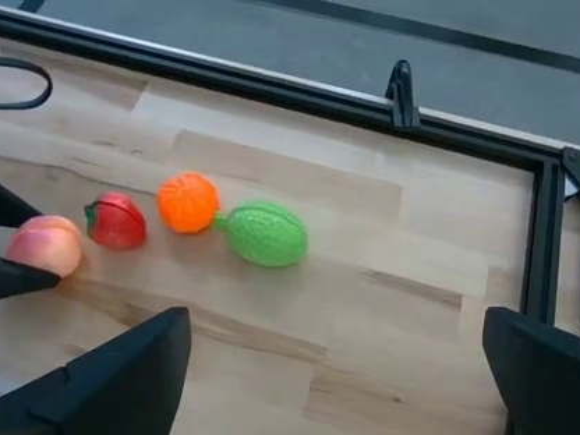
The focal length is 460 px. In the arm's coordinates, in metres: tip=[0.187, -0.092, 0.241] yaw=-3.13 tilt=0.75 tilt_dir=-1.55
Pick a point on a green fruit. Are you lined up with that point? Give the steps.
Green fruit: pixel (264, 229)
Spot straight below the gripper: (325, 402)
Gap right in the image ≈ -0.048 m
Gap up in the image ≈ 0.128 m
Image right, in the arm's axes = (cos(yaw), sin(yaw)) = (cos(-3.13), sin(-3.13)) = (-1.000, -0.012)
Image up, in the arm's axes = (-sin(yaw), cos(yaw)) = (0.012, -1.000)
Move = gap right * image right + gap up * image up = -0.048 * (-1.000, -0.012) + 0.128 * (0.012, -1.000) = (0.050, -0.127) m
New position = tip + move = (0.187, -0.092) + (0.050, -0.127) = (0.237, -0.219) m
Distance to move = sqrt(0.050^2 + (-0.127)^2) = 0.136 m
Lined up (within 0.02 m)? 0.136 >= 0.02, so no
